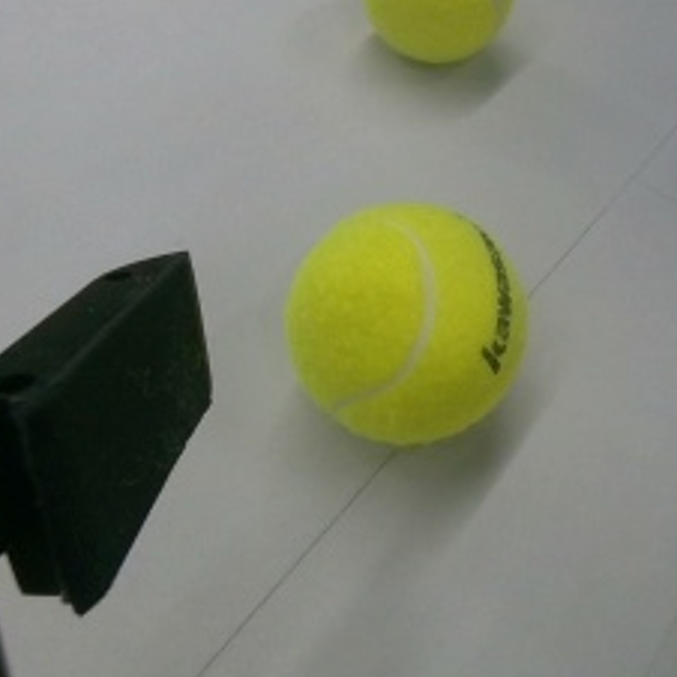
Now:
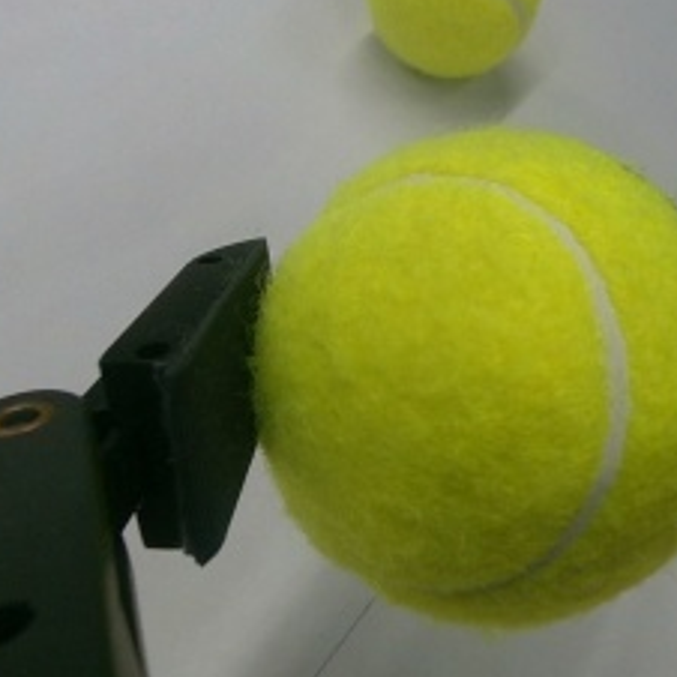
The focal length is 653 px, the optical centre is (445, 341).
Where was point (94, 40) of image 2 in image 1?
[135, 53]
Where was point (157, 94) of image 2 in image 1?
[185, 92]
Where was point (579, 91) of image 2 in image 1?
[564, 69]
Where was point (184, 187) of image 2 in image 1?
[206, 164]
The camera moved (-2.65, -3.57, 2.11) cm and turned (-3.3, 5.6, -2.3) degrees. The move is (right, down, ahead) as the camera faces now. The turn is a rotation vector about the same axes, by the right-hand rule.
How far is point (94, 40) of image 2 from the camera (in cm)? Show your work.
In image 1: (135, 53)
Lens distortion: small
Corrected for the turn = (135, 53) rotated by (3.3, -5.6, 2.3) degrees = (56, -25)
Disparity in y = -25 - 40 = -65 px
Pixels from centre = -25 - 341 = -366 px
Depth = (focal length * move down - pixels from centre * move ahead) / disparity = (653 * (-3.57) - (-366) * 2.11) / (-65) = (-2331.21 - (-772.26)) / (-65) = -1558.95 / (-65) = 24.0 cm
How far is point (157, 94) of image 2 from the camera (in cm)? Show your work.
In image 1: (185, 92)
Lens distortion: small
Corrected for the turn = (185, 92) rotated by (3.3, -5.6, 2.3) degrees = (112, 23)
Disparity in y = 23 - 94 = -71 px
Pixels from centre = 23 - 341 = -318 px
Depth = (focal length * move down - pixels from centre * move ahead) / disparity = (653 * (-3.57) - (-318) * 2.11) / (-71) = (-2331.21 - (-670.98)) / (-71) = -1660.23 / (-71) = 23.4 cm
